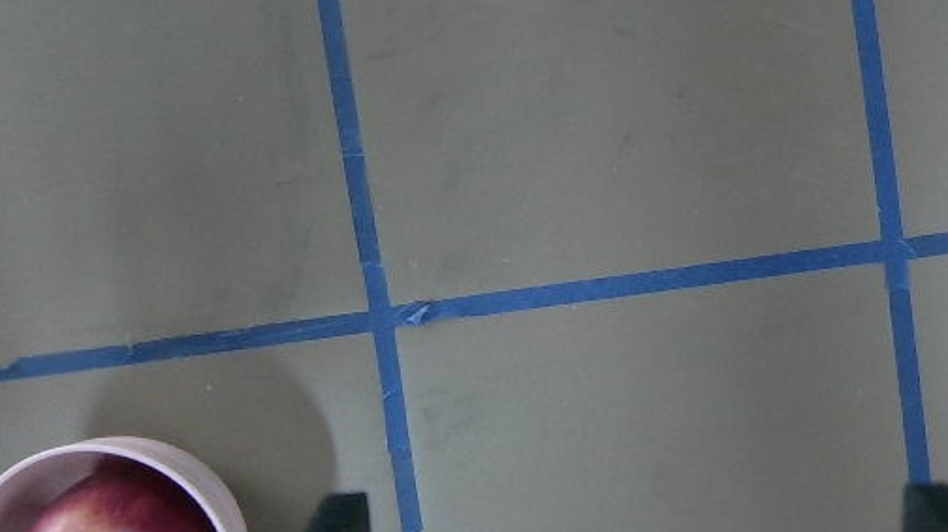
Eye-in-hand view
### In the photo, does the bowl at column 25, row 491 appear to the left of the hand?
yes

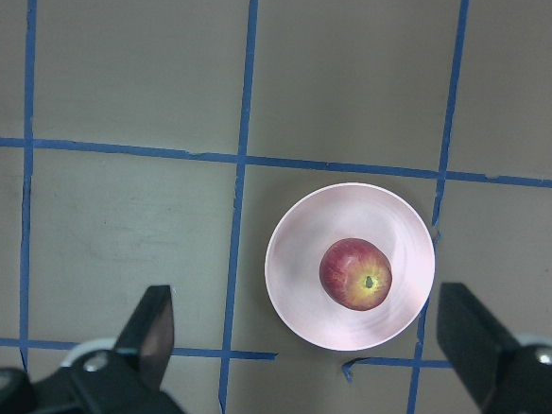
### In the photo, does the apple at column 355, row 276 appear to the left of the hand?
no

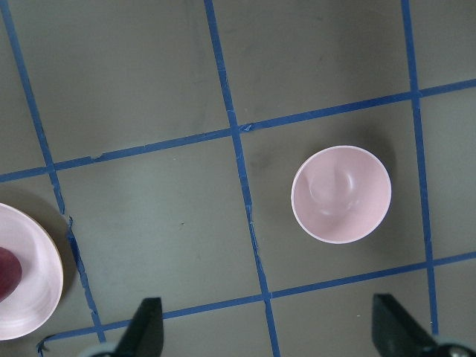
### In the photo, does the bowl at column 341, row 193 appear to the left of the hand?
no

